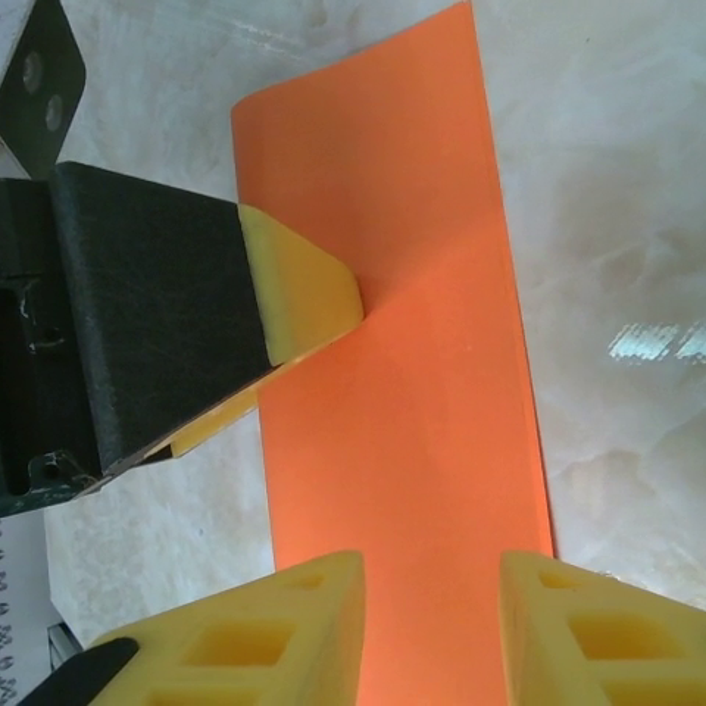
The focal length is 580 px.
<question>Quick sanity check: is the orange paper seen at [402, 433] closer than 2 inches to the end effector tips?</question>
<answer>No</answer>
